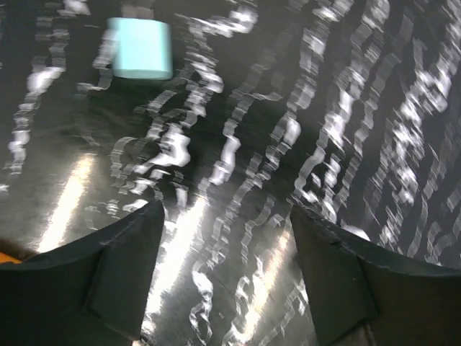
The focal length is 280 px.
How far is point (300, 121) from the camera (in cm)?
31.4
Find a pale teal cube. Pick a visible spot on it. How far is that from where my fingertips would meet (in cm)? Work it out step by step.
Where the fingertips would meet: pixel (227, 212), depth ≈ 14.9 cm
Pale teal cube: pixel (142, 53), depth ≈ 23.6 cm
Forward = object depth − fingertip depth = 23.6 − 14.9 = 8.7 cm
Right of the fingertips ≈ -7.3 cm
Down from the fingertips ≈ -12.2 cm
Straight-line distance = √(forward² + right² + down²) = √(8.7² + (-7.3)² + (-12.2)²) = 16.7 cm
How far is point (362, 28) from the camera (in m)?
0.333
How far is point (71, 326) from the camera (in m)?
0.066
